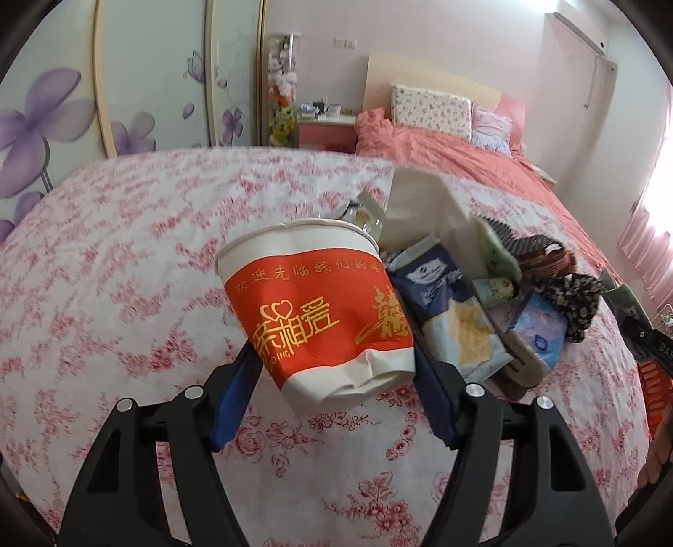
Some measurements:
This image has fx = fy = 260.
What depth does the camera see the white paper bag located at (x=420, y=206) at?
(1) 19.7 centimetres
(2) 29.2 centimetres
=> 1
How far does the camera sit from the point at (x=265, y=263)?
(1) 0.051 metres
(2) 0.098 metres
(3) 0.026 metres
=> 2
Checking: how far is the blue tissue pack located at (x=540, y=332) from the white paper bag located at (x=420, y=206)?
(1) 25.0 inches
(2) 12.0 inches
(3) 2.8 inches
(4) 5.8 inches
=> 4
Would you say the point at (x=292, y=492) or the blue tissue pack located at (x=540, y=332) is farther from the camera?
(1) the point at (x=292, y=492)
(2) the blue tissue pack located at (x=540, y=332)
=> 2
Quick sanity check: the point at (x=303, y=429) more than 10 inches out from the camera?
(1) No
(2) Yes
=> 1
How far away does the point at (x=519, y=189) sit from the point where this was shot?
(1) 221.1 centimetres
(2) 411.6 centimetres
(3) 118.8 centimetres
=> 3
